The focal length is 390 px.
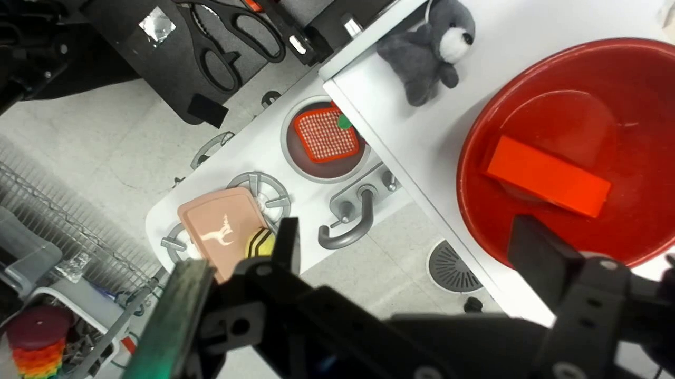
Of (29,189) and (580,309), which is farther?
(29,189)

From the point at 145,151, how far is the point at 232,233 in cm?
62.6

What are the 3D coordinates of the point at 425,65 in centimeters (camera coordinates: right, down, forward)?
(5.6, -7.9, 24.6)

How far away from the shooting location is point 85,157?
1232 mm

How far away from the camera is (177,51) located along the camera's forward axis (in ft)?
1.32

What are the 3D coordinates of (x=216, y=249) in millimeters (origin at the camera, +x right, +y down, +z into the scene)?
(-242, 121, 780)

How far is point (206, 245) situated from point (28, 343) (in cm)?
65.6

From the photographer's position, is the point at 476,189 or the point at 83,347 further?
the point at 83,347

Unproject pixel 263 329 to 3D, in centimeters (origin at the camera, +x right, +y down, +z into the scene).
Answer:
(-2.2, 4.3, 11.7)

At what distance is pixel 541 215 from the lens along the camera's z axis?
299 mm

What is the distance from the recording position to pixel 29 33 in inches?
13.75

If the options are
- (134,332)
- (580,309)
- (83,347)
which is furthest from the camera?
(134,332)

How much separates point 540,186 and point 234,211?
58.0cm

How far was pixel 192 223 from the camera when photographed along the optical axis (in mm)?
761

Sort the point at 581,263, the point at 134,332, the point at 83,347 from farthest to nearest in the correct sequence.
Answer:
1. the point at 134,332
2. the point at 83,347
3. the point at 581,263

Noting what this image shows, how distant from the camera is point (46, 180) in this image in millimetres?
1271

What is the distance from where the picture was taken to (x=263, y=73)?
106.3cm

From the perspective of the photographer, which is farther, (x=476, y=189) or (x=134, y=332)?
(x=134, y=332)

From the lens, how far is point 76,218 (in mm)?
1309

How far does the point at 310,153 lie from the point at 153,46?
1.136 feet

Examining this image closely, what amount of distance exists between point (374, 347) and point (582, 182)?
10.35 inches

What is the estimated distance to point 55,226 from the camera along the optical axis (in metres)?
1.24

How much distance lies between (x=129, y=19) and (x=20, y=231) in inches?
43.28
